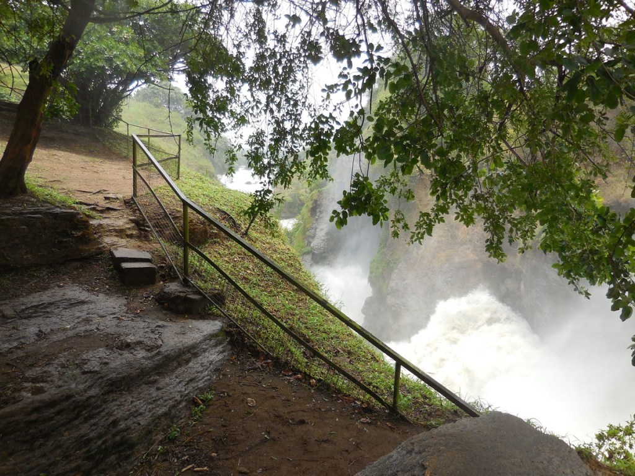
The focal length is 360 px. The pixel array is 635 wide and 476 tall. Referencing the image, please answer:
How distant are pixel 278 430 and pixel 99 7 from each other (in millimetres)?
6137

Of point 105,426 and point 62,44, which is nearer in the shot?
point 105,426

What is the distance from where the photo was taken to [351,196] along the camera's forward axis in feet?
8.97

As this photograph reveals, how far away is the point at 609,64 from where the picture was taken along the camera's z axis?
1363mm

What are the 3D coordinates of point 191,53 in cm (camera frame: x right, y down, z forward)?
(-149, -219, 426)

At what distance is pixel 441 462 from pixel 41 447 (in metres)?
2.25

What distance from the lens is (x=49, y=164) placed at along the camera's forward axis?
28.6 ft

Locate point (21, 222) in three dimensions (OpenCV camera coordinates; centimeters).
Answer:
(-318, -17, 385)

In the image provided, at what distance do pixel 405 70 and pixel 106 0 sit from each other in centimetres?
519

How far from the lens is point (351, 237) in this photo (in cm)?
2833

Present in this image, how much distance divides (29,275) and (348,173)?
25963mm

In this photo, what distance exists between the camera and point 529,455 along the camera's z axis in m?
1.85

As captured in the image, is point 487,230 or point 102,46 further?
point 102,46

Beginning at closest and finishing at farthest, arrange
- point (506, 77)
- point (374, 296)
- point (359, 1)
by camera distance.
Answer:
point (506, 77), point (359, 1), point (374, 296)

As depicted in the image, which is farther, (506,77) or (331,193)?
(331,193)

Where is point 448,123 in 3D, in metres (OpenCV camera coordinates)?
(1.24, -1.09, 3.40)

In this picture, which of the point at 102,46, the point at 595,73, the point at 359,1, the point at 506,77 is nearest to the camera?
the point at 595,73

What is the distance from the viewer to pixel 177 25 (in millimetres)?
12023

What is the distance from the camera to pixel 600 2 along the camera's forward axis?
1.87 m

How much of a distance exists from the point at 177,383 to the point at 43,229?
8.30 ft

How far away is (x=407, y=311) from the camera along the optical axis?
21.2 m

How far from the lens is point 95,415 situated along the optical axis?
7.81 ft

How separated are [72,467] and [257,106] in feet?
12.6
